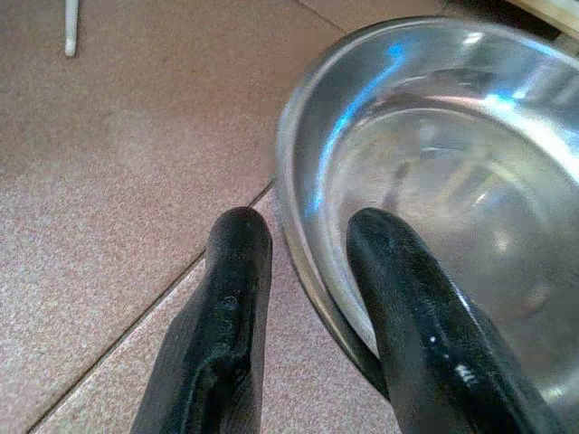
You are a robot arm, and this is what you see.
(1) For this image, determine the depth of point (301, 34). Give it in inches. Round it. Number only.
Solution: 8
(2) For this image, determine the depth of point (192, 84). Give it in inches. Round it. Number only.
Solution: 7
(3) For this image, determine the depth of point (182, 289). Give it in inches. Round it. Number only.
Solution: 5
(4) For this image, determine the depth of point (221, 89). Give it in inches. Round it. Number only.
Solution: 7
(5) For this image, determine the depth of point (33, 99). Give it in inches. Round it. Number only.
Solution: 6
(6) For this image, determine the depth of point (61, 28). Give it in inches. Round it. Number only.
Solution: 6
